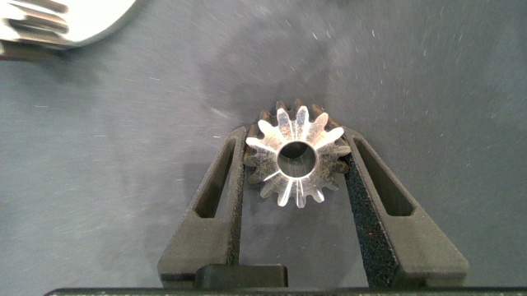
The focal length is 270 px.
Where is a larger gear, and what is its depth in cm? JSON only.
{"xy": [297, 164], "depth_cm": 11.7}
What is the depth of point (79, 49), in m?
0.124
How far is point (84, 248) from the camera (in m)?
0.153
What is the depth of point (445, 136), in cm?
13.0
